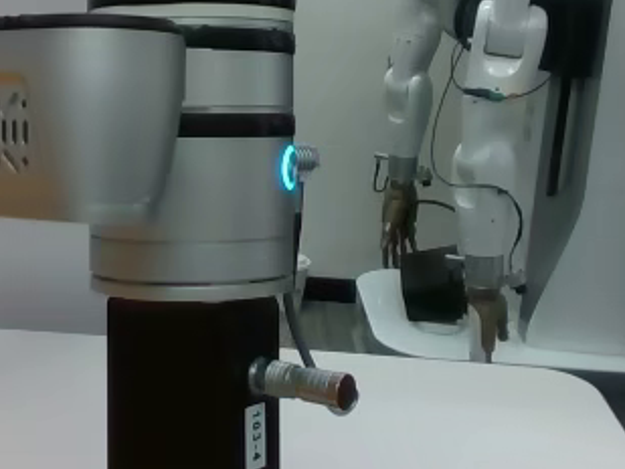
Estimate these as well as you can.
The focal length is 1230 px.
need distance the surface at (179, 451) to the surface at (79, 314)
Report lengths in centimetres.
The distance is about 44.0 cm.

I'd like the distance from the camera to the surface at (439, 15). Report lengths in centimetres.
Close to 211.7 cm.

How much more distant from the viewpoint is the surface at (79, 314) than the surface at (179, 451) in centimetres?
The surface at (79, 314) is 42.6 cm farther back.

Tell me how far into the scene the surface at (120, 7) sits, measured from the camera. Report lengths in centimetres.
That's 32.0 cm.

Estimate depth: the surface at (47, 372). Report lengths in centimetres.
The depth is 64.8 cm.

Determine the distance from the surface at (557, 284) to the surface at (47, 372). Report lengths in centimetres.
They're about 145.2 cm apart.

